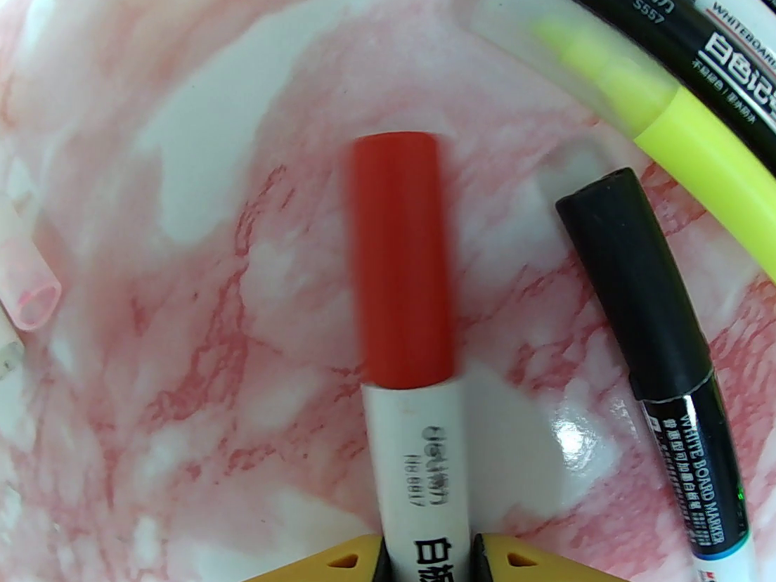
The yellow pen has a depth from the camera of 7.0cm.
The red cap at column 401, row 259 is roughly 1.4cm across.
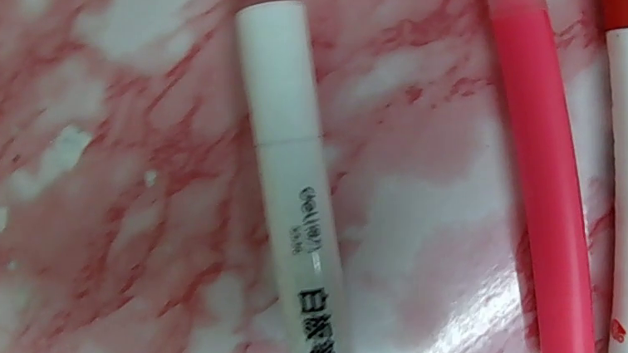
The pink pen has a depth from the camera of 12.7cm.
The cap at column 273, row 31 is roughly 1.6cm across.
